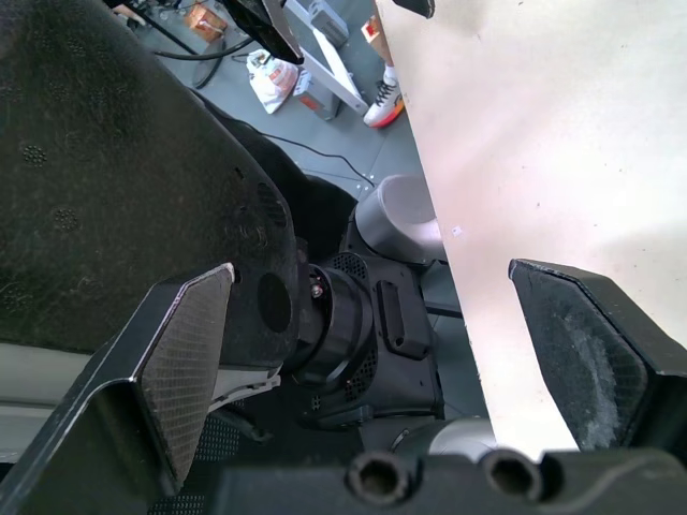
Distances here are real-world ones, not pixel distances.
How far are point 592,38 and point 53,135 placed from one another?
0.719ft

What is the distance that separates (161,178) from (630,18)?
0.206 meters

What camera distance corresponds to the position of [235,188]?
0.209 metres

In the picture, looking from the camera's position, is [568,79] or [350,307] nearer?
[568,79]

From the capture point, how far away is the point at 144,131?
0.174m

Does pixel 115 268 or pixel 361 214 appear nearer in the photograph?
pixel 115 268

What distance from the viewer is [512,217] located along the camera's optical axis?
0.597 feet

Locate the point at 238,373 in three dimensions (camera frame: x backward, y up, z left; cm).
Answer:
(-18.4, -5.1, 4.5)

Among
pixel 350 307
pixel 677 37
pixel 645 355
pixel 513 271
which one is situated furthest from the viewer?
pixel 350 307

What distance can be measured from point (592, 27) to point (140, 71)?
0.661 feet

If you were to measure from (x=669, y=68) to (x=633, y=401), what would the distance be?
154mm

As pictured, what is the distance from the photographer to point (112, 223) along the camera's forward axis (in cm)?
14.7

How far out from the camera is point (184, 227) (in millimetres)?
172

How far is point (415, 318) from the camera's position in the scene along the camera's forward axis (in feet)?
1.077

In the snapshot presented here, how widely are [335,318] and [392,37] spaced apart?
7.84 inches

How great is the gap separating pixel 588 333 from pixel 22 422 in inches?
5.86

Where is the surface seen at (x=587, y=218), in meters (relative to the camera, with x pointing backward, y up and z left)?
(-0.159, 0.015, -0.094)

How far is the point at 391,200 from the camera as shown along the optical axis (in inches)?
15.39

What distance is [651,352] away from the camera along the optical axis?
6.1 centimetres

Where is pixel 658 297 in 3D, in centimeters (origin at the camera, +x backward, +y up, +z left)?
(-13.4, -1.3, -10.3)

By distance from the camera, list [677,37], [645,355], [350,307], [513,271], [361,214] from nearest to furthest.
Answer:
[645,355] → [513,271] → [677,37] → [350,307] → [361,214]

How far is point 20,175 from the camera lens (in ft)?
0.422
